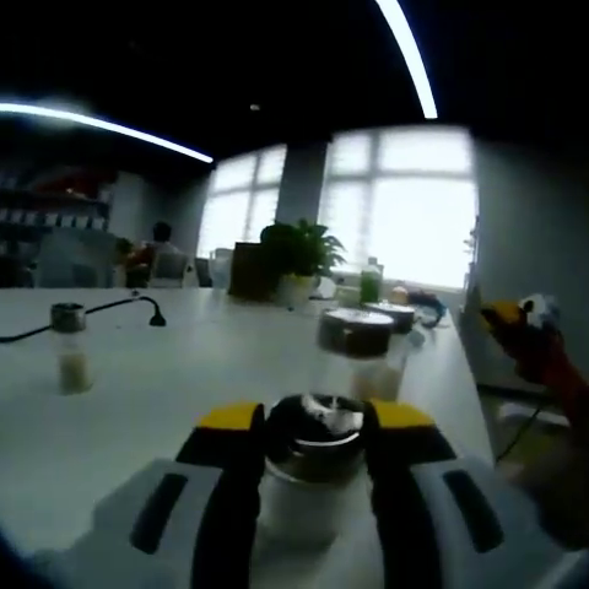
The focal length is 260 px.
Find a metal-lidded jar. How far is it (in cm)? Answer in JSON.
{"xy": [354, 336], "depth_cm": 16.3}
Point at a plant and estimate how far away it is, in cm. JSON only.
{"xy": [300, 250], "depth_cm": 103.1}
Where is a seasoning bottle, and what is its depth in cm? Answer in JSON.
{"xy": [313, 430], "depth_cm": 9.4}
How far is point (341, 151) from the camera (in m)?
2.779
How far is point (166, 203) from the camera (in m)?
4.664
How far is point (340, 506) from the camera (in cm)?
12.5
